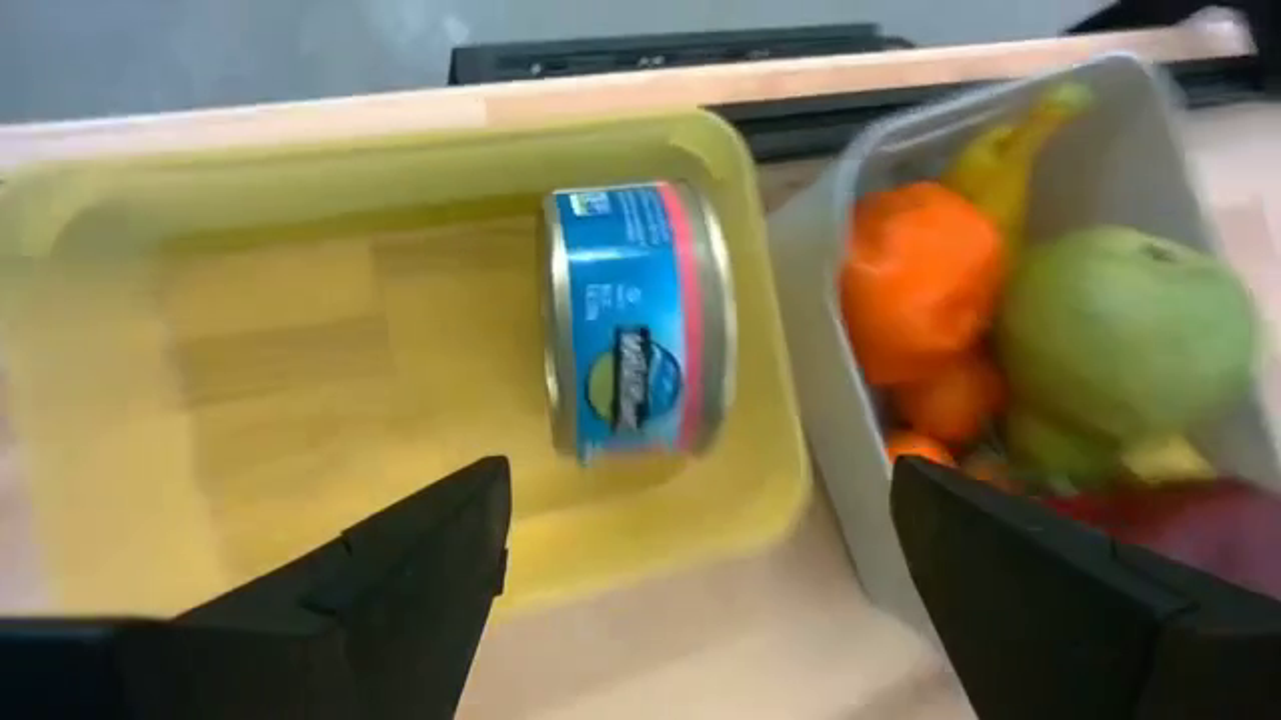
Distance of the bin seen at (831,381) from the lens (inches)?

Somewhere near 8.7 inches.

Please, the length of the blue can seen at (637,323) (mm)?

around 70 millimeters

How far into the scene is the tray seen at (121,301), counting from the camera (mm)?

191 millimeters or so.

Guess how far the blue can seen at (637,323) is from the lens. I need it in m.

Maybe 0.155 meters.

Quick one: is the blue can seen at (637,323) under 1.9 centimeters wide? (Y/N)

N

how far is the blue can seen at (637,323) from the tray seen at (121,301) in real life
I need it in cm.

15.9 centimeters

